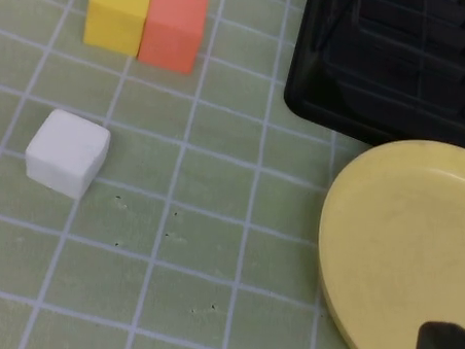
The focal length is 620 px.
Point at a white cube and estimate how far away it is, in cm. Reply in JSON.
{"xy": [68, 152], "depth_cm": 33.5}
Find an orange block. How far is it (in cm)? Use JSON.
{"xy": [173, 26], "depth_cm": 39.3}
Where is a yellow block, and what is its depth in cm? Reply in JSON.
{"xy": [117, 8], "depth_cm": 38.7}
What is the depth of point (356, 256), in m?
0.379
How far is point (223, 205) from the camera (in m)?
0.375
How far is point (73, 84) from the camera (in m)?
0.394
